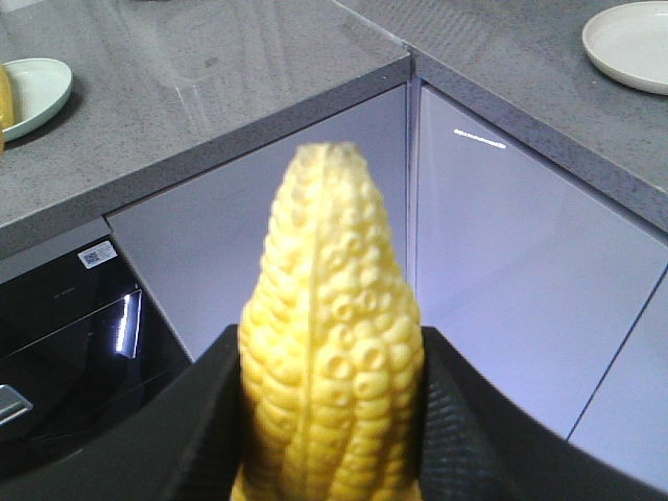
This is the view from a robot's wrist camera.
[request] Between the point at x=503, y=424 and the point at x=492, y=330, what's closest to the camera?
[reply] The closer one is the point at x=503, y=424.
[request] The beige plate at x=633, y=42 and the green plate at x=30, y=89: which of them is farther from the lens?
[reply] The more distant is the green plate.
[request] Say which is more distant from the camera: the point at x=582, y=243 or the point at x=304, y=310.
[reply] The point at x=582, y=243 is the farther one.
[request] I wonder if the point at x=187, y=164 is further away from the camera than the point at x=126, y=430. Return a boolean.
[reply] true
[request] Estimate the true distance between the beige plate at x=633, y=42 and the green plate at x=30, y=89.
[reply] 32.8 in
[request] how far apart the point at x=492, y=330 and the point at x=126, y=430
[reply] Just about 36.6 in.
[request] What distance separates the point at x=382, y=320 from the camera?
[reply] It's 3.7 in away.
